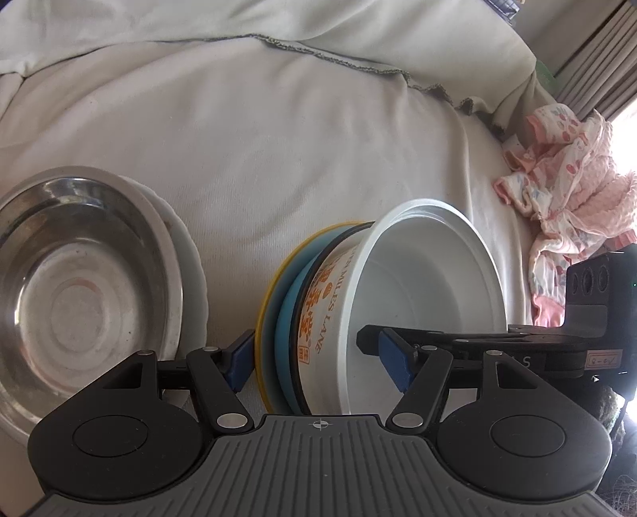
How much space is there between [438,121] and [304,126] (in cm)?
29.9

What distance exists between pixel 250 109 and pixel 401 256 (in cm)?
23.6

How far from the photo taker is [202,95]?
27.0cm

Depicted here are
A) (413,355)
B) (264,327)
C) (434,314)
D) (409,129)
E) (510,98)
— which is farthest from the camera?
(510,98)

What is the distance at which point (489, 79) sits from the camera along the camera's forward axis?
54.8cm

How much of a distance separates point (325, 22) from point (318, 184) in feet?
1.086

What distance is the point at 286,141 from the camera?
0.293 metres

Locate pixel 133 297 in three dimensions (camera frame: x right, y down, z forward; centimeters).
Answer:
(-12.4, 2.4, 17.1)

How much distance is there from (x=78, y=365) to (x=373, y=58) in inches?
24.14

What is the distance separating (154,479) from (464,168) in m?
0.487

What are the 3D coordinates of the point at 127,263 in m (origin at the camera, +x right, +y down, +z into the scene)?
(-0.129, 0.001, 0.173)

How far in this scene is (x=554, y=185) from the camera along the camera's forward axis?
1.586ft

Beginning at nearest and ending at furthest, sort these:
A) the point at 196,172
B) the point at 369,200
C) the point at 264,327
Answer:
1. the point at 264,327
2. the point at 196,172
3. the point at 369,200

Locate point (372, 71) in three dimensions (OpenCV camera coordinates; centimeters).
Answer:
(9.9, -34.6, 45.5)

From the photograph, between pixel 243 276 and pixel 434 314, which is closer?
pixel 434 314

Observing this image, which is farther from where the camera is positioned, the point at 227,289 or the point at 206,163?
the point at 206,163

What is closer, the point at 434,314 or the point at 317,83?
the point at 434,314

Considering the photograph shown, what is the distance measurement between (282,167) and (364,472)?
10.65 inches

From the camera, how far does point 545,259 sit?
43.3cm

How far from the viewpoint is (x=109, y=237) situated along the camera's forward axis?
166mm

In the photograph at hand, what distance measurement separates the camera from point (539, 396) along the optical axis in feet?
0.188

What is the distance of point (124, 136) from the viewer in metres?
0.219

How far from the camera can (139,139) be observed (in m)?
0.224
